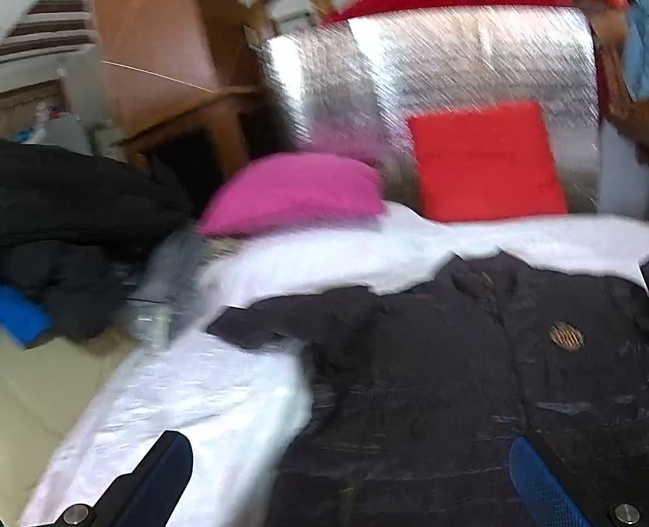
* **camera depth of the point at (361, 431):** 13.7 inches
* **viewer distance to the point at (262, 329):** 22.4 inches
* **depth of the point at (355, 73):** 41.6 inches
